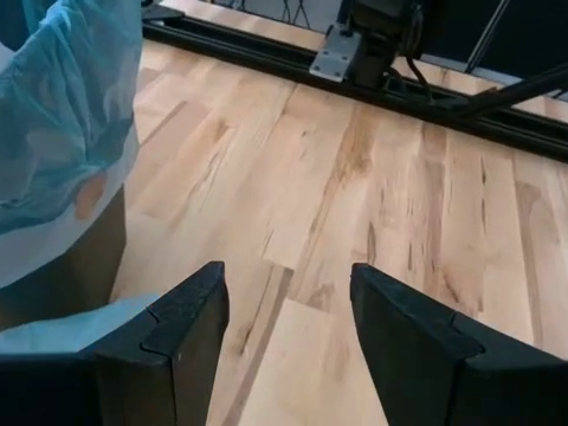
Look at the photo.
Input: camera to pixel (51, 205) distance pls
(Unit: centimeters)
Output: I'd estimate 15.3 cm.
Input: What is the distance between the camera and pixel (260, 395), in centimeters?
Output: Pixel (260, 395) sits about 28.4 cm away.
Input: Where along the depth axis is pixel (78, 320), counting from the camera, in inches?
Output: 8.7 in, roughly.
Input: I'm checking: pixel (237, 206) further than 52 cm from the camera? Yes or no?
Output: no
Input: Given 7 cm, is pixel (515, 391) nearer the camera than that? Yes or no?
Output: yes
